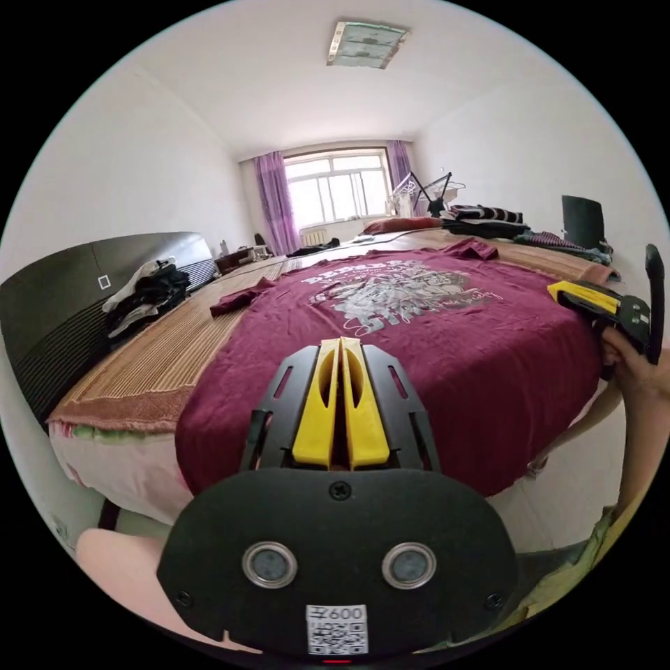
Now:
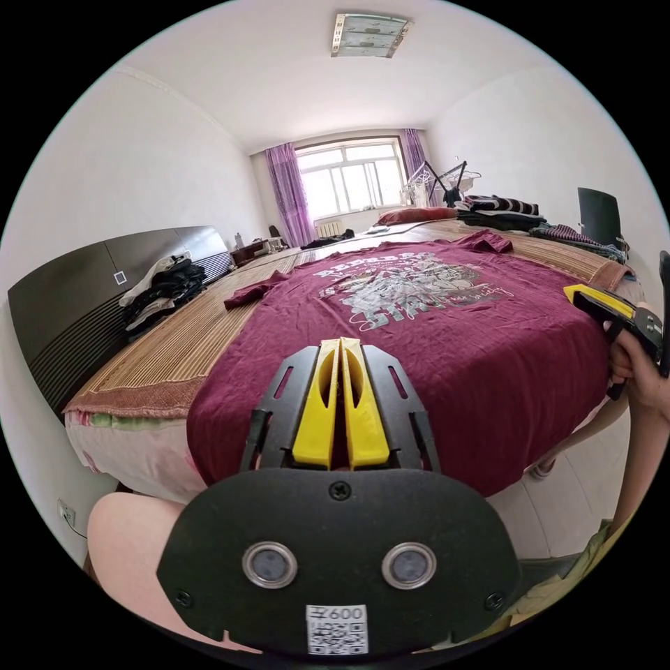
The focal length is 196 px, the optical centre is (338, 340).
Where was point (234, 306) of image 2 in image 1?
[220, 313]
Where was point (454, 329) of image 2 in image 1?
[451, 332]
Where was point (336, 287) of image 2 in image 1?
[326, 294]
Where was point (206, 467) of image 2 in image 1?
[197, 483]
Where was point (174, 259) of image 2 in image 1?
[158, 264]
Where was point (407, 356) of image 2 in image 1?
[407, 358]
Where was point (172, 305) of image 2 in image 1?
[155, 312]
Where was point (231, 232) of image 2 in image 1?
[216, 239]
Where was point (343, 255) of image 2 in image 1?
[330, 262]
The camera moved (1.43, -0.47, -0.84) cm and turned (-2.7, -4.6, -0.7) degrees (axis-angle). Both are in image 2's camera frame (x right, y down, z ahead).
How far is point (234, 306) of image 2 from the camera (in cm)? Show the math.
Same point in image 1: (220, 313)
Lens distortion: too large to triangulate
Estimated depth: about 50.2 cm
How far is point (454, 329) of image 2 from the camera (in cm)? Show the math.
Same point in image 1: (451, 332)
Lens distortion: too large to triangulate
Estimated depth: about 20.6 cm
